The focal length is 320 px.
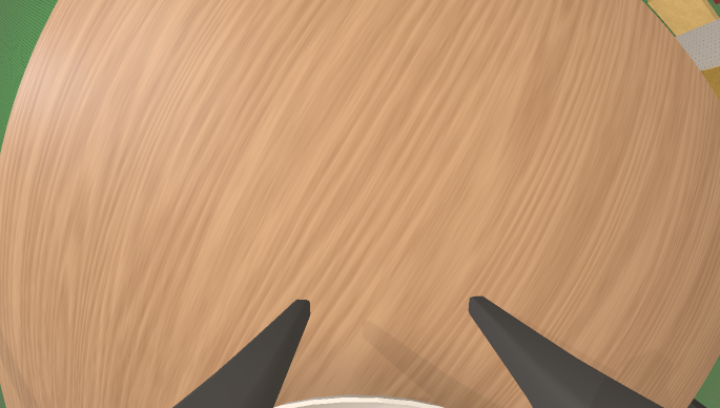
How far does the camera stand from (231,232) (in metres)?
0.16

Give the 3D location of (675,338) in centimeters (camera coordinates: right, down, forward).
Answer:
(28.0, 12.3, 16.7)

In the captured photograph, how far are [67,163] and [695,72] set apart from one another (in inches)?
19.47

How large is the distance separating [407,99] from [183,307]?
172 mm

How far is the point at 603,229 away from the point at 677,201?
0.09 metres

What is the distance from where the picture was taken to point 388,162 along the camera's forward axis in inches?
6.09

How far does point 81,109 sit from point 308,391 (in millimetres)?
237

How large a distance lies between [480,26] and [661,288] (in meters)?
0.23

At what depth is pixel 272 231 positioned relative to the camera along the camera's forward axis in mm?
158

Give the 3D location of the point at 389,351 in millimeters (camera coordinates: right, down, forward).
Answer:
(16, 82, 164)

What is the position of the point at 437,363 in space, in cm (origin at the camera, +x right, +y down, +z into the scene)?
(4.5, 9.2, 16.5)

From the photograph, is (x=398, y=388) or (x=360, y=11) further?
(x=398, y=388)

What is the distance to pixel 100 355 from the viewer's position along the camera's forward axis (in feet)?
0.56

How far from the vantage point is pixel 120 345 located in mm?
168

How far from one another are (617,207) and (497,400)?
14.4cm

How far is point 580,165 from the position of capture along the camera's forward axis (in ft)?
0.51

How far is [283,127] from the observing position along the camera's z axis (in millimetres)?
153

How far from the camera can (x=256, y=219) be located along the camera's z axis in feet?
0.52

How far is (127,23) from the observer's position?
0.480 feet
